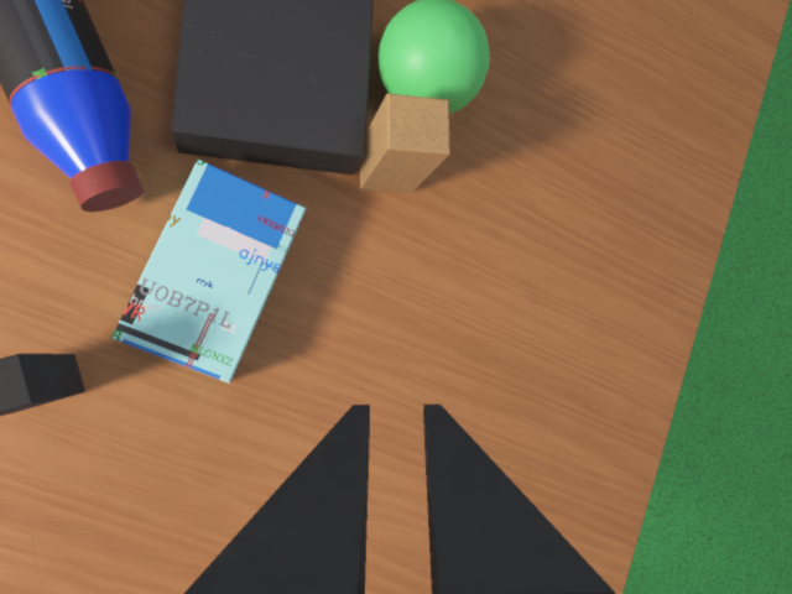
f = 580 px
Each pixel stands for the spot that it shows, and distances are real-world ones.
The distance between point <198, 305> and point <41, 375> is 3 inches.
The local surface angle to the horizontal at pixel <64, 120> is 26°.
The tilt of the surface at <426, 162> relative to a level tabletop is 90°.
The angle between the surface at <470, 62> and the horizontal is 36°.
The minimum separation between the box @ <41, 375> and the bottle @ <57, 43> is 3 inches.
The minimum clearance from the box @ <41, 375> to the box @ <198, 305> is 1 inch.
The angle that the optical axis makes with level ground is 75°.
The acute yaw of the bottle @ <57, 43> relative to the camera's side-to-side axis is 66°.
